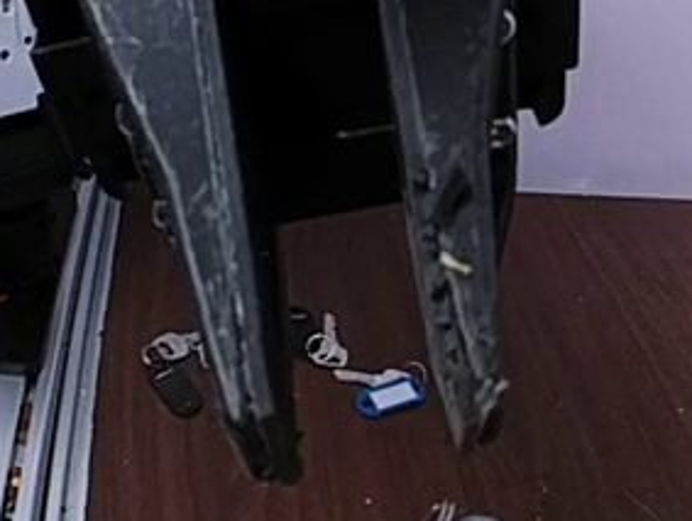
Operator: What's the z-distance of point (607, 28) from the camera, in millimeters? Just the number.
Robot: 747
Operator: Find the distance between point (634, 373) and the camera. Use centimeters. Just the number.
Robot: 59.8
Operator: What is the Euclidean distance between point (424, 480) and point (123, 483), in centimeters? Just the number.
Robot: 18.1
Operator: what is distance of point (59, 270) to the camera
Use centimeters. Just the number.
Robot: 59.1
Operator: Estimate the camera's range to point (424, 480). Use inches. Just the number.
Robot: 19.7
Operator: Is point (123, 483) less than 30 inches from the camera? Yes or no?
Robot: yes
